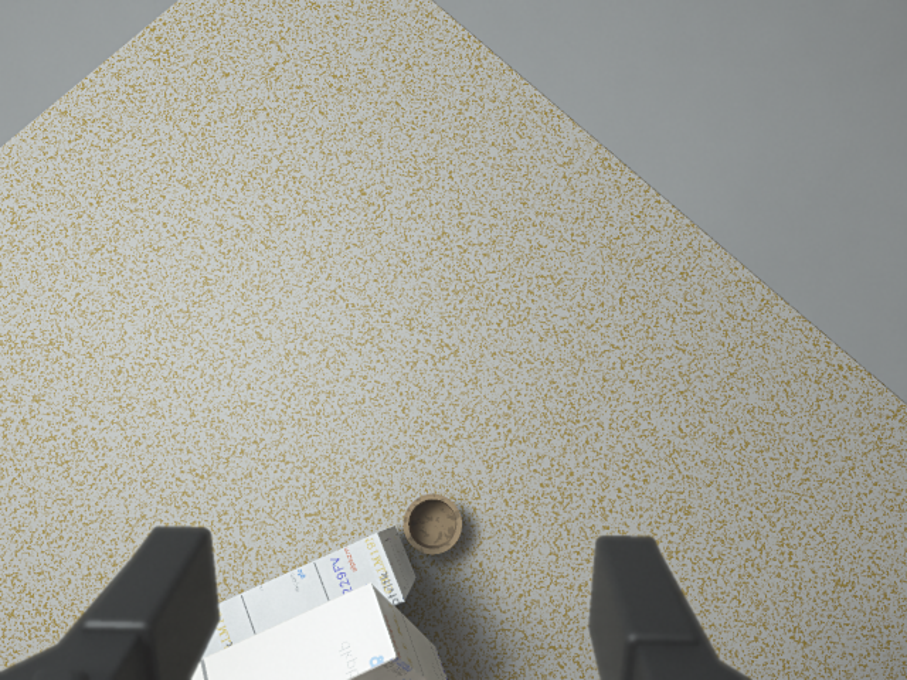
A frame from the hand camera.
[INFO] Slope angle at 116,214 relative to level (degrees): 0
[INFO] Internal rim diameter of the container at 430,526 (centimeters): 2.7
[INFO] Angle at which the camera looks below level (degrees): 77
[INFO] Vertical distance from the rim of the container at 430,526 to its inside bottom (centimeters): 2.0
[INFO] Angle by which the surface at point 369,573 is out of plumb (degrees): 90
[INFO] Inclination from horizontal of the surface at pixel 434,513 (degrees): 0
